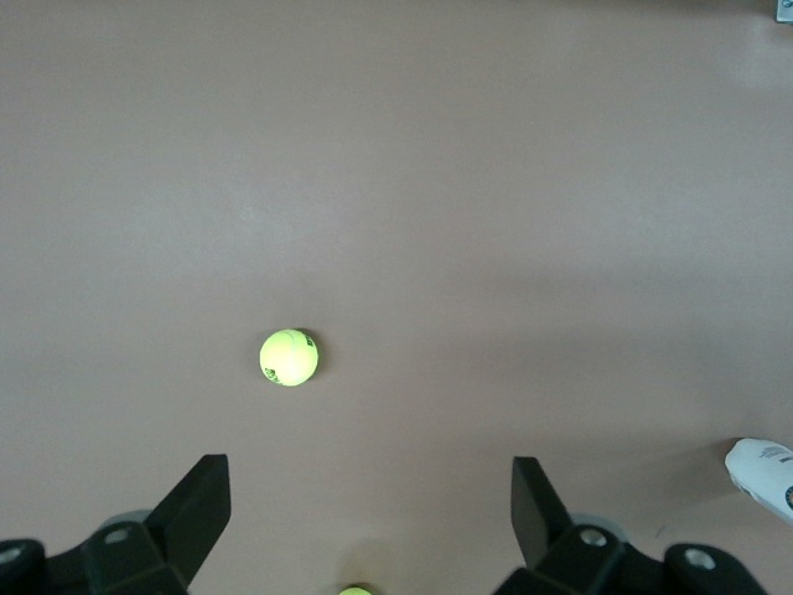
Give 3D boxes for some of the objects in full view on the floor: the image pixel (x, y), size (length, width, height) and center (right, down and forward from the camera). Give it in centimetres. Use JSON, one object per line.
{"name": "yellow tennis ball", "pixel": [289, 357], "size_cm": [6.5, 6.2, 5.8], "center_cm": [-12.7, 6.9, 58.3]}

